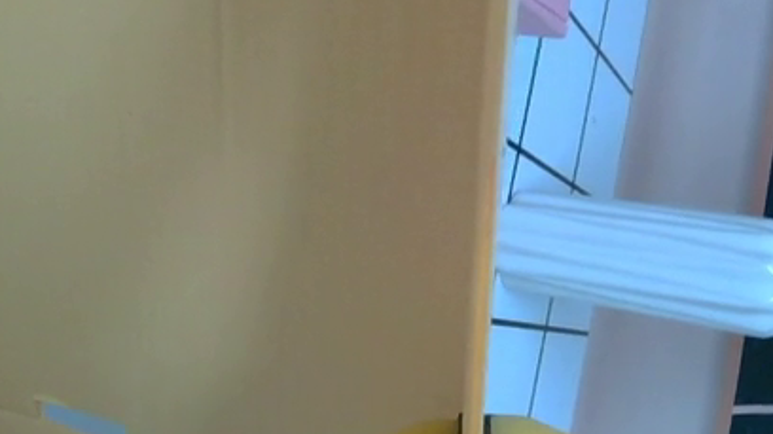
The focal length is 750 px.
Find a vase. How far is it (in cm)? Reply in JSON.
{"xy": [726, 271], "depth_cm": 36.0}
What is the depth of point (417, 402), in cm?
9.5
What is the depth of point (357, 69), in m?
0.09
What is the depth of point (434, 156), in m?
0.09
